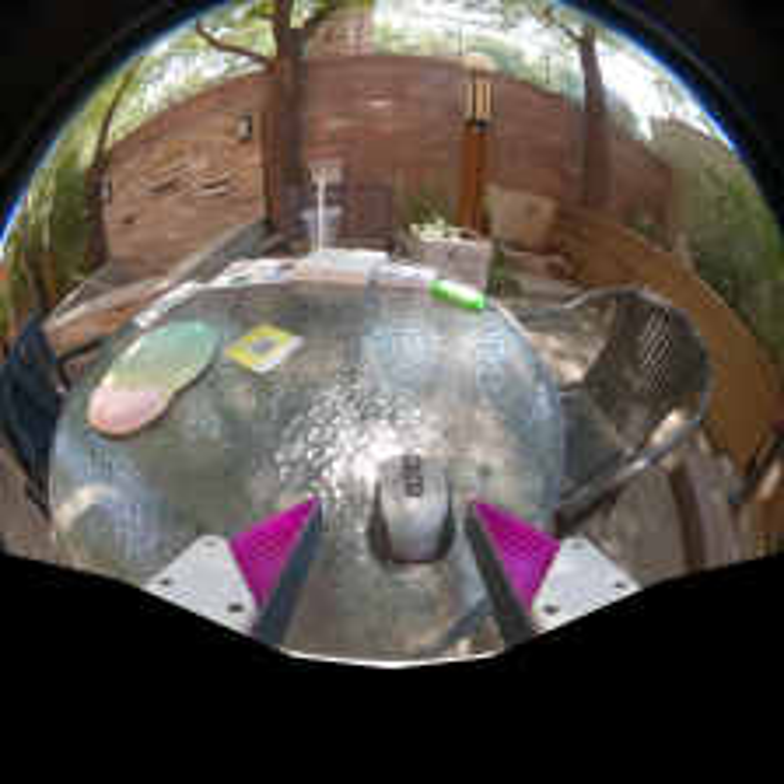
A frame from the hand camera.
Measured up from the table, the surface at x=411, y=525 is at 31 millimeters.
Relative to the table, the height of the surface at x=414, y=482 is 33 millimeters.
